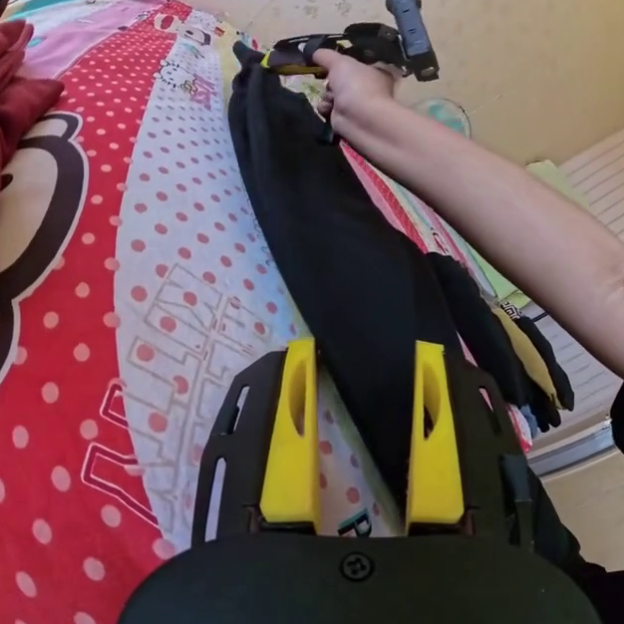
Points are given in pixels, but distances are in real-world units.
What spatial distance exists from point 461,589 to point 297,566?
0.033 meters

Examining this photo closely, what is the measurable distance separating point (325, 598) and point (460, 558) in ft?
0.092

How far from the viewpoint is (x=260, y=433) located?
0.081 meters

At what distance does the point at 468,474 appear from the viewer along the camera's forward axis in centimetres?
5.8

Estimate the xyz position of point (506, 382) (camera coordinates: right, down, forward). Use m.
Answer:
(0.436, 0.151, 0.516)

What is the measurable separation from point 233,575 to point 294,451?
3.9 centimetres

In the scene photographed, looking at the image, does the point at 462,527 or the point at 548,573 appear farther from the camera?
the point at 462,527

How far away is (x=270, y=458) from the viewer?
74 mm

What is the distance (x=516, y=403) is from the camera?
21.08 inches

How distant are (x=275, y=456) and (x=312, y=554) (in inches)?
1.31

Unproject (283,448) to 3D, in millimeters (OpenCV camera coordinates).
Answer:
(-9, 39, 76)

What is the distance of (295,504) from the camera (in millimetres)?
60

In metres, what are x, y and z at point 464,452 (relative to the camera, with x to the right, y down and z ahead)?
(0.042, 0.039, 0.064)

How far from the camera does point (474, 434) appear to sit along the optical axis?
0.225 feet

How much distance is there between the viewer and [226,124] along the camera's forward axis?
320 millimetres

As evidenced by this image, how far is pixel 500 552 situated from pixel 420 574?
0.018m

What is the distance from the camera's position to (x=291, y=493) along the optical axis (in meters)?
0.063

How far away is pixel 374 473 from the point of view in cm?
16.4

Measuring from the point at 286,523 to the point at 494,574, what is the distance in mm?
50
